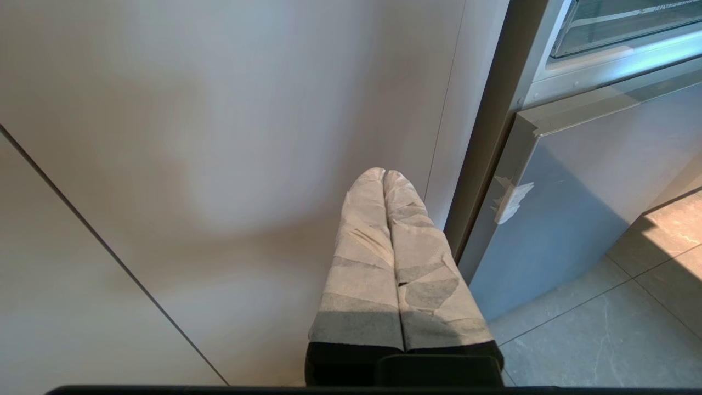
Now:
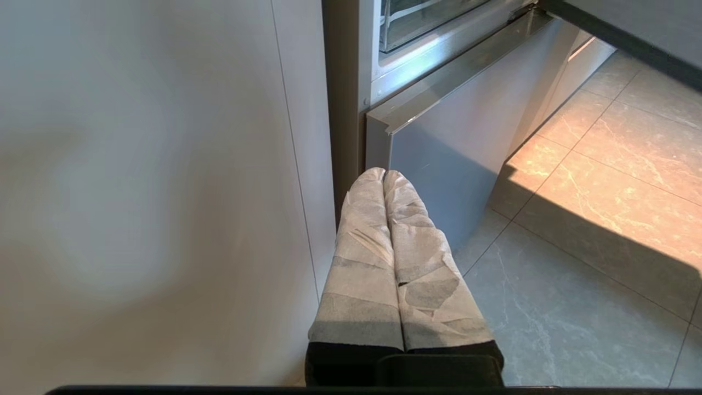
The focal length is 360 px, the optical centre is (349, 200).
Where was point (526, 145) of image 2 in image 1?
[678, 202]
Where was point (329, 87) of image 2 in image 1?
[488, 79]
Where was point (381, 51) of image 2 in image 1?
[551, 55]
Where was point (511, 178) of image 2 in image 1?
[646, 233]
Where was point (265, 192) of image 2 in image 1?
[402, 160]
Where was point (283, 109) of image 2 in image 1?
[444, 88]
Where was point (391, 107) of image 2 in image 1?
[544, 113]
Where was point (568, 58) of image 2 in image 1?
out of view
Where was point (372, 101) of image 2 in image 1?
[525, 102]
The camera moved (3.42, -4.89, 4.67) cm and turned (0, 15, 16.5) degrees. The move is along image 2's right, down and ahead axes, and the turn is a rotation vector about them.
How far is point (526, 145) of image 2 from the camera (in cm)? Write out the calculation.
Match in image 1: (678, 202)
Lens distortion: small
Without the rotation = (678, 202) rotated by (0, -15, -16.5) degrees = (527, 136)
Shift in y = 136 - 145 = -9 px, too small to triangulate
Depth by eye: about 171.7 cm
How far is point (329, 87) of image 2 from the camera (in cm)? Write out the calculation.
Match in image 1: (488, 79)
Lens distortion: small
Without the rotation = (488, 79) rotated by (0, -15, -16.5) degrees = (352, 65)
Shift in x = 352 - 329 = 23 px
Pixels from centre = 352 - 349 = 3 px
Depth = (focal length * move right - pixels from centre * move ahead) / shift = (360 * 3.42 - 3 * 4.67) / 23 = (1231.2 - 14.01) / 23 = 1217.19 / 23 = 52.9 cm
